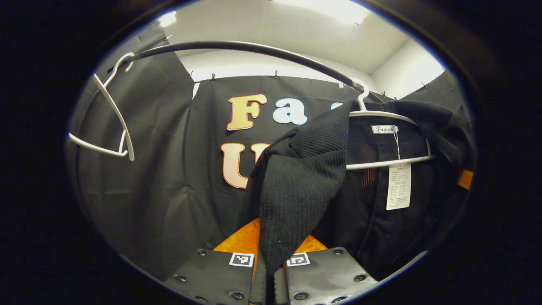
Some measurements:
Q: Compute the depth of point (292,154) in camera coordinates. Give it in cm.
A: Roughly 13.8 centimeters from the viewpoint.
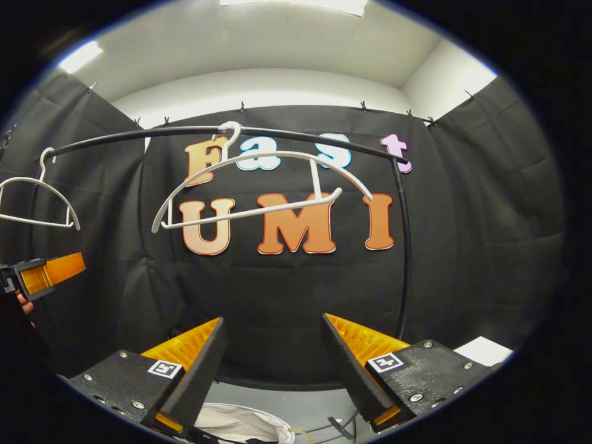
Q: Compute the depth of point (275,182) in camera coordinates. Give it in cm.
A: Roughly 105.1 centimeters from the viewpoint.
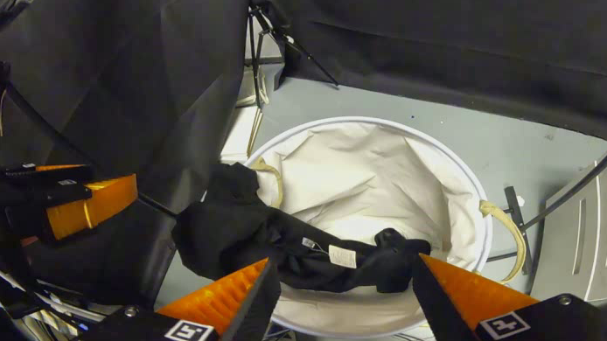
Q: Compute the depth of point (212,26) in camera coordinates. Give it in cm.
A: Roughly 77.1 centimeters from the viewpoint.
